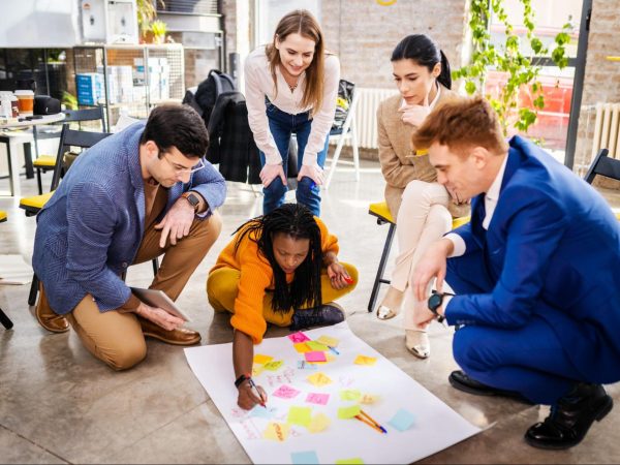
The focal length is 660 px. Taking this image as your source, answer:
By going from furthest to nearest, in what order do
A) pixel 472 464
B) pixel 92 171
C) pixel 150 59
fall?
pixel 150 59, pixel 92 171, pixel 472 464

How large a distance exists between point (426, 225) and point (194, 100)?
9.95 feet

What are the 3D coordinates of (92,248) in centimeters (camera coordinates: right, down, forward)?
(-70, 5, 211)

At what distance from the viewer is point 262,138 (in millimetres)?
3029

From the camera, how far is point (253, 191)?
5.04 m

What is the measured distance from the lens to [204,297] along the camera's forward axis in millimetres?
2973

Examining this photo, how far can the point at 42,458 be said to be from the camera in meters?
1.79

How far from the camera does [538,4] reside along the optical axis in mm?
5527

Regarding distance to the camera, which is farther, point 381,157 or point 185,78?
point 185,78

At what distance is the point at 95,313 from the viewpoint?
2.25 metres

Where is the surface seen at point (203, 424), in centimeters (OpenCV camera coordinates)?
(-32, 57, 195)

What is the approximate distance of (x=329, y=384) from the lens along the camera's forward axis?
6.96ft

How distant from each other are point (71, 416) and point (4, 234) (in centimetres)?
222

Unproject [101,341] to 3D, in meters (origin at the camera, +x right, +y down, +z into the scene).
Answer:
(-0.71, 0.37, 2.25)

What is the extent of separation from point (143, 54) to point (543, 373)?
5592 mm

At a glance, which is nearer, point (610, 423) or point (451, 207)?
point (610, 423)

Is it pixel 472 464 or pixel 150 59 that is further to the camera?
pixel 150 59

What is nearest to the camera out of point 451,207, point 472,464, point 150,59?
point 472,464

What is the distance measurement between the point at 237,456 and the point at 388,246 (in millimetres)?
1267

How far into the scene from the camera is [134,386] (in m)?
2.18

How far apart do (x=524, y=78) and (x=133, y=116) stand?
370 cm

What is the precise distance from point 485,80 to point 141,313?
4.24 m

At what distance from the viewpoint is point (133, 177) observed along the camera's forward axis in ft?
7.18
